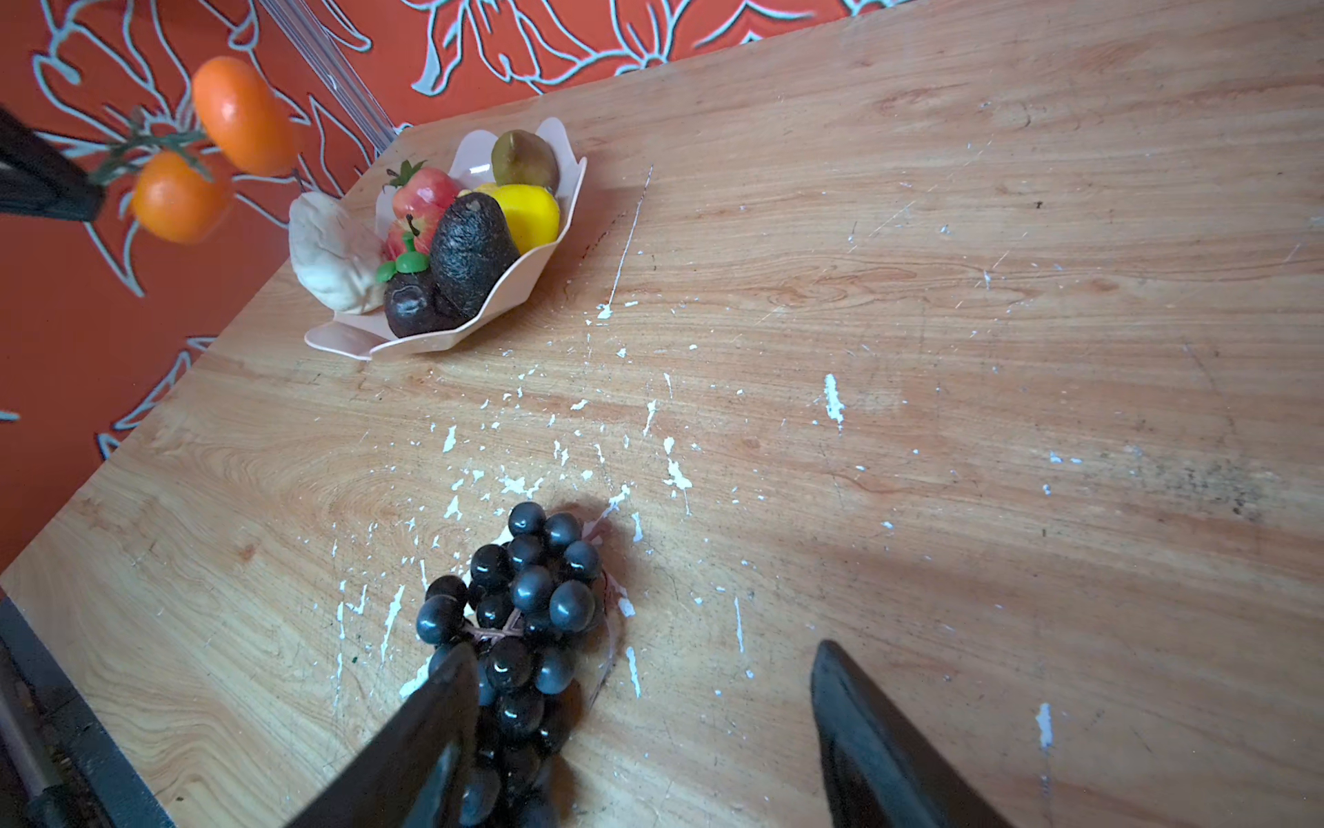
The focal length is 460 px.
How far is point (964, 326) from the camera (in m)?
0.242
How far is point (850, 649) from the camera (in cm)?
18.6
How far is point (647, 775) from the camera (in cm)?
18.7
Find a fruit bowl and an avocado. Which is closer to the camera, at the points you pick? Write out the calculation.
Fruit bowl: pixel (356, 334), depth ≈ 37.1 cm
Avocado: pixel (471, 251), depth ≈ 29.1 cm
Comparison: 29.1 < 37.1
Closer to the camera: avocado
